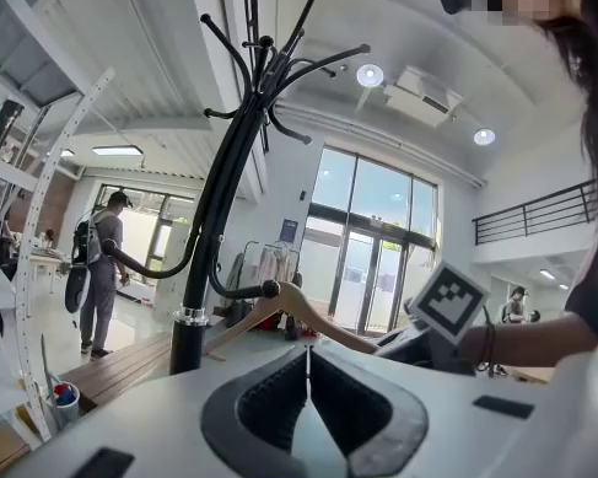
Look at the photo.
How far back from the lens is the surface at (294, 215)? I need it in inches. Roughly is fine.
Somewhere near 145 inches.
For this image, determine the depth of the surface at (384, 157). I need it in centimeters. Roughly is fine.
Roughly 427 centimeters.
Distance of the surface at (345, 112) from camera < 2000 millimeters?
No.
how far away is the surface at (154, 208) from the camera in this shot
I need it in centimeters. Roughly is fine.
The surface at (154, 208) sits about 384 centimeters away.
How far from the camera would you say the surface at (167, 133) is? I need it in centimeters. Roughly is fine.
202 centimeters, roughly.
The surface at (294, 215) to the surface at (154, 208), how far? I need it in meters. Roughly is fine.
Just about 3.39 meters.
